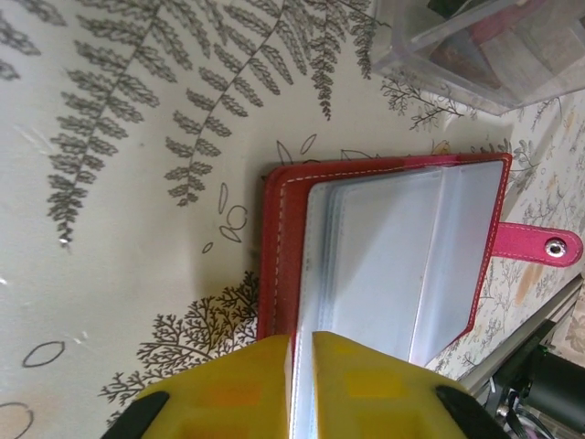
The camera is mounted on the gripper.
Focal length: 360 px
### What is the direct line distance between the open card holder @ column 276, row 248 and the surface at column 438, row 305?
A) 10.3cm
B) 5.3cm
A)

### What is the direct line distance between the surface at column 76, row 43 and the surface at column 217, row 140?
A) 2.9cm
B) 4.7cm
A)

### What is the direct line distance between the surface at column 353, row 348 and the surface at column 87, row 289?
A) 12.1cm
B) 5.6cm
B)

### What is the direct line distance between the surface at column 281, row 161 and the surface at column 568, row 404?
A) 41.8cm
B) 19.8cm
A)

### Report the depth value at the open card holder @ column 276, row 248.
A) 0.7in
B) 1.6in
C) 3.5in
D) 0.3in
C)

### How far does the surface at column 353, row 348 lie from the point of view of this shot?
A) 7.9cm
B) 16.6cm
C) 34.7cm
A)

